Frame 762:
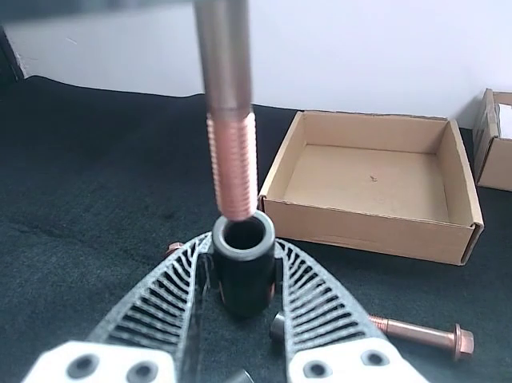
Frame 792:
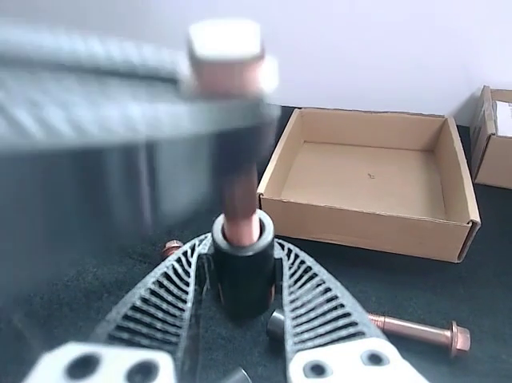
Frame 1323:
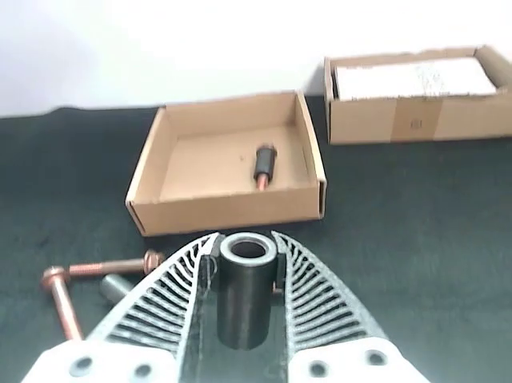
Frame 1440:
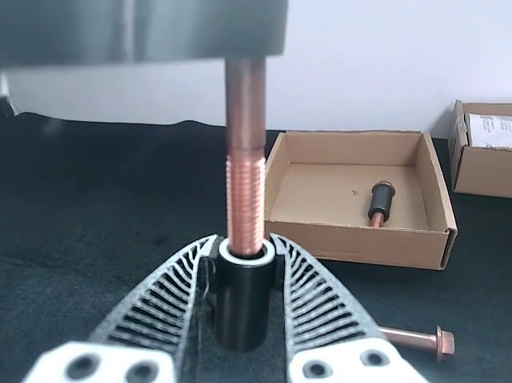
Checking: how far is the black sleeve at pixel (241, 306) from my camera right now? 4.7 in
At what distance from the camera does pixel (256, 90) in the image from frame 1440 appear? 3.8 in
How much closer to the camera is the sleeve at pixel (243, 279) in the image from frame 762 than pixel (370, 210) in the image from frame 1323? 7.6 in
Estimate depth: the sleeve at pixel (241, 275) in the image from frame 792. 4.5 in
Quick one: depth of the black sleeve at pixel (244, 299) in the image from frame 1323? 4.8 in
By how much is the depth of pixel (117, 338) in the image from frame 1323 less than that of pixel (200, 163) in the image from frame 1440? 14.6 in
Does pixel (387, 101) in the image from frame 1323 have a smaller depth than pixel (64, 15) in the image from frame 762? Yes
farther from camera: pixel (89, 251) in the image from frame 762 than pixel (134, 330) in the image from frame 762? Yes
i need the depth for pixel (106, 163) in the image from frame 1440 19.1 in
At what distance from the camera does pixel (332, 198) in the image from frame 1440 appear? 14.2 in
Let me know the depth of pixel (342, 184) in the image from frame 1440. 14.9 in
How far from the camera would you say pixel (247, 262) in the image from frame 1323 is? 4.6 in
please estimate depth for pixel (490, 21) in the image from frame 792 13.8 in
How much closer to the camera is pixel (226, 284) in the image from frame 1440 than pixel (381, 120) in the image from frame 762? 10.1 in
